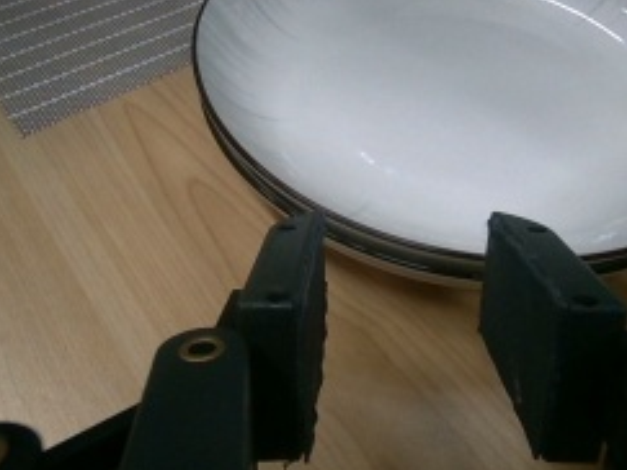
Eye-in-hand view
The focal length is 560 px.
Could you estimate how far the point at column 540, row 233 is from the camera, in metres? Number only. 0.091
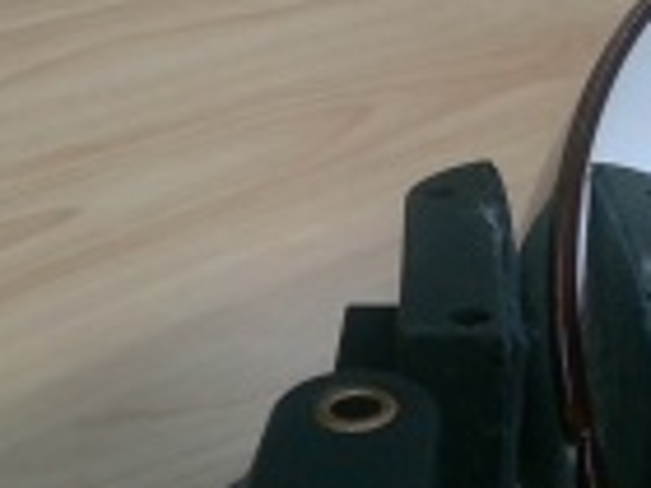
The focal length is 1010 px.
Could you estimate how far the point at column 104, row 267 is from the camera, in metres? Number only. 0.270
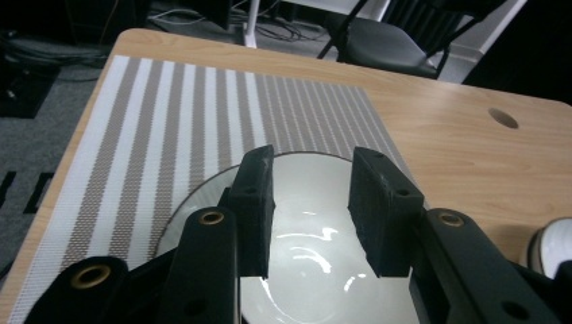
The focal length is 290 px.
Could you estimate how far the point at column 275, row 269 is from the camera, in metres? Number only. 0.187
